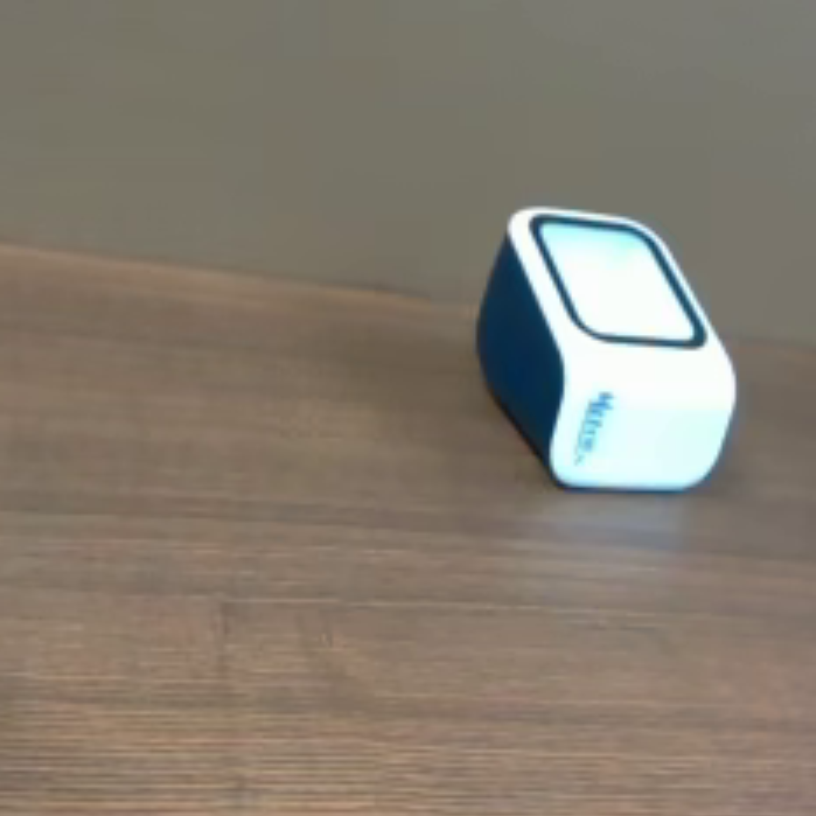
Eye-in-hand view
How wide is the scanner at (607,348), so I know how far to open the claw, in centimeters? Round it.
Maybe 11 centimeters.
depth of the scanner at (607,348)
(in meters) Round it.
That's 0.49 meters.
